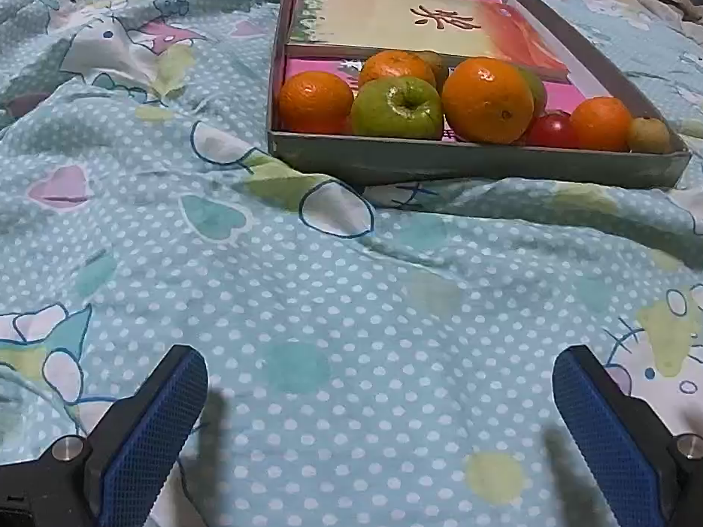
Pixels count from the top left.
Is a rightward move in the image the correct choice for getting from the red cherry tomato located at <553, 128> to the green apple-like fruit located at <389, 107>?
Answer:
No
After turning this image a quarter turn counterclockwise, is the green apple-like fruit located at <389, 107> below or above the red cherry tomato located at <553, 128>?
Answer:
Below
